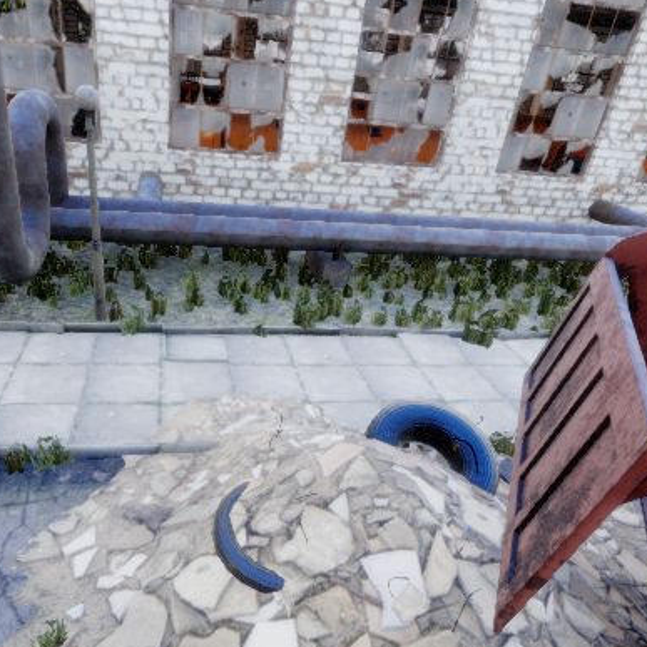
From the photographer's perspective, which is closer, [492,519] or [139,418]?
[492,519]

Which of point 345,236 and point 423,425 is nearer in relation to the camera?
point 423,425

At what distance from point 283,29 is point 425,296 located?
43.1m

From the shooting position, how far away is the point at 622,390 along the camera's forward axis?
290 cm

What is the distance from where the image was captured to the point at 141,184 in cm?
1226

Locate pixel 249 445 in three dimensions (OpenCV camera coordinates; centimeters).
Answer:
(-78, 128, 544)

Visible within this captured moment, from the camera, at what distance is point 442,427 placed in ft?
19.6

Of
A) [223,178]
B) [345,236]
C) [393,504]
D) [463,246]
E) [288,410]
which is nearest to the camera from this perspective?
[393,504]

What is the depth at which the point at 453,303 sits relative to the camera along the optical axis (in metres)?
10.8

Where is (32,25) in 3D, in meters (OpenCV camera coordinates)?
(-35.41, -35.87, 63.81)

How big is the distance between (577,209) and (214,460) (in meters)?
15.3

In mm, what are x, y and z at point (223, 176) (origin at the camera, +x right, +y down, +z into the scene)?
(-2682, -3795, 14079)

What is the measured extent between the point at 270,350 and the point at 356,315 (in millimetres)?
1916

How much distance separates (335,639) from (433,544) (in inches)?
41.4

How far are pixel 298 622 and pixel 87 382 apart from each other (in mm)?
4624

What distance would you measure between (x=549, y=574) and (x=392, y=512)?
167 centimetres

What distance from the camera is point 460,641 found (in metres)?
3.71

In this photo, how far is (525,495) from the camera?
361 cm

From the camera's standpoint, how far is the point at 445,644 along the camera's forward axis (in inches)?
144

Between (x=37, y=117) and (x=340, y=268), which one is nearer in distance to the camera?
(x=37, y=117)

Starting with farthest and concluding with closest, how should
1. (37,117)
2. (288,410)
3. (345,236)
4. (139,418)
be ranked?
(345,236)
(37,117)
(288,410)
(139,418)

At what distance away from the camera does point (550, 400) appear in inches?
165

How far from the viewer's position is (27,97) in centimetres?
821
